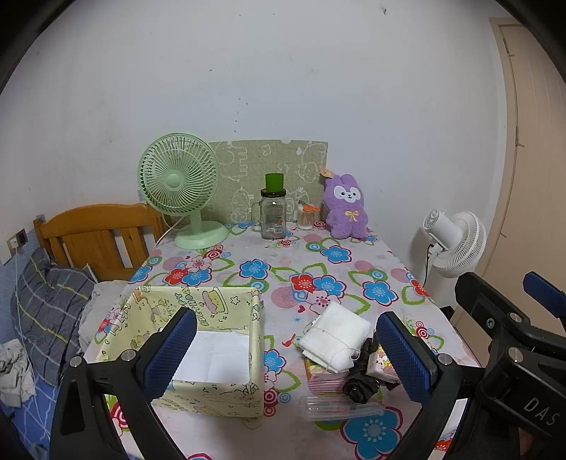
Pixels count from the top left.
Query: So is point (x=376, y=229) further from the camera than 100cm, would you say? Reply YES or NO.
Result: NO
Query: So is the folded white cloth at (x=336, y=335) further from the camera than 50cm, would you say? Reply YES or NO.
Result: NO
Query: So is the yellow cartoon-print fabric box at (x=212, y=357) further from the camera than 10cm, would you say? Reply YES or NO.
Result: YES
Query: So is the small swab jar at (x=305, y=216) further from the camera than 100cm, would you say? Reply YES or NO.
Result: NO
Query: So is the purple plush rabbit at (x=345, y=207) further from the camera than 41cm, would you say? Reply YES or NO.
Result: YES
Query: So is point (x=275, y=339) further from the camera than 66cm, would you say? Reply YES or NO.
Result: NO
